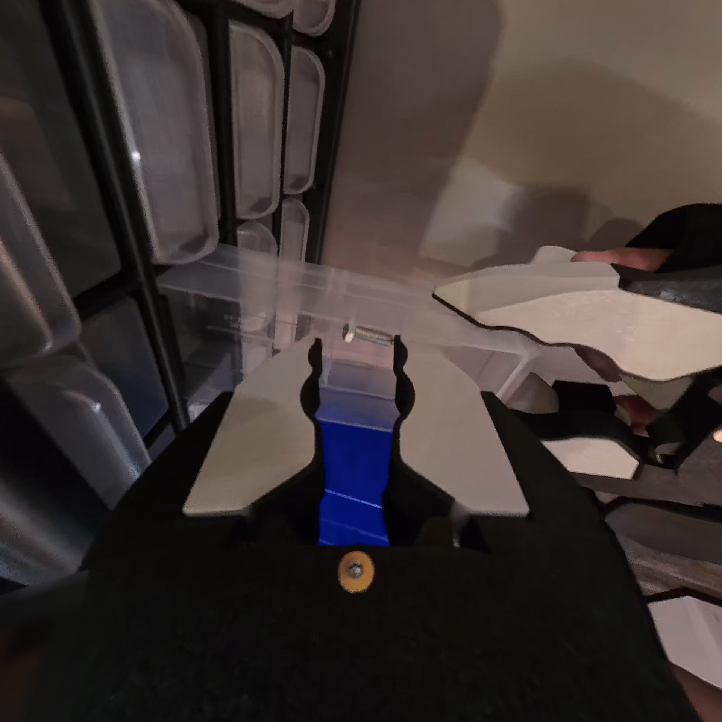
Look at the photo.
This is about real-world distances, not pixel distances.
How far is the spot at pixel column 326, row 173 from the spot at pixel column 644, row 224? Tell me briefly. About 19.4 cm.
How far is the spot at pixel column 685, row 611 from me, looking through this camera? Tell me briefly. 183.2 cm, roughly.
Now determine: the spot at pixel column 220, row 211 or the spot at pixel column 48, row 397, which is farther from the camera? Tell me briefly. the spot at pixel column 220, row 211
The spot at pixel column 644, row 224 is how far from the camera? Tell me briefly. 18.2 cm or so.
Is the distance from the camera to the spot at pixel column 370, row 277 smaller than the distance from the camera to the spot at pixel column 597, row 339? no
